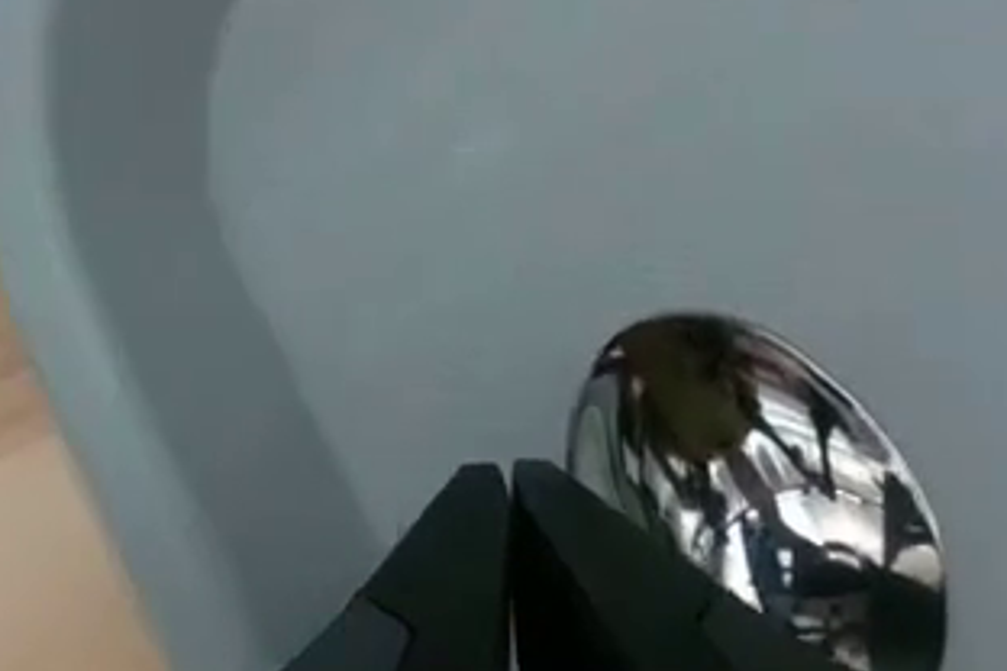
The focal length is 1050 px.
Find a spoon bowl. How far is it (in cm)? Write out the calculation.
Pixel: (756, 504)
Edge pixels: (600, 355), (947, 601)
Span in pixels = sqrt((947 - 600)^2 + (601 - 355)^2) = 425 px
Real span ≈ 4.4 cm
Distance from the camera = focal length * real span / span in pixels = 1050 * 4.4 / 425 = 10.9 cm
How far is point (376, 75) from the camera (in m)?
0.131
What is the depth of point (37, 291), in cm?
11.1
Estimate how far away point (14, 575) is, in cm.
12.8
